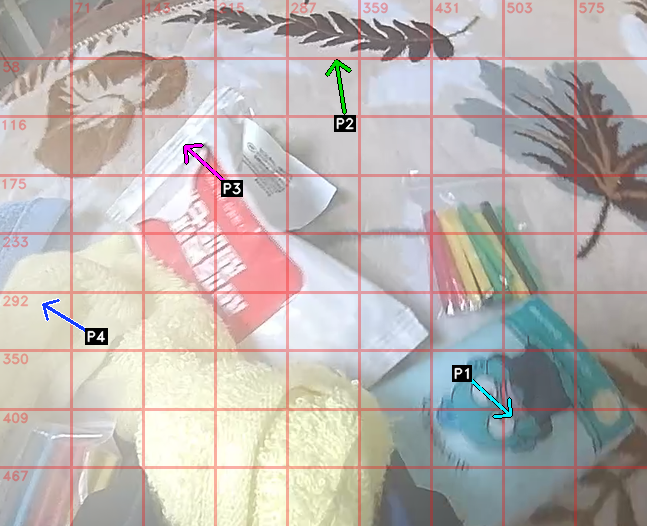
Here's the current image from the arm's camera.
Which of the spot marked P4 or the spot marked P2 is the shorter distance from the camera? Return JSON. {"result": "spot marked P4"}
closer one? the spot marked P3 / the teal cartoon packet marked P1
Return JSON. {"result": "teal cartoon packet marked P1"}
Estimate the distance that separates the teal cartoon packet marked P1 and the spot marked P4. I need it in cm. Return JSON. {"result_cm": 13.4}
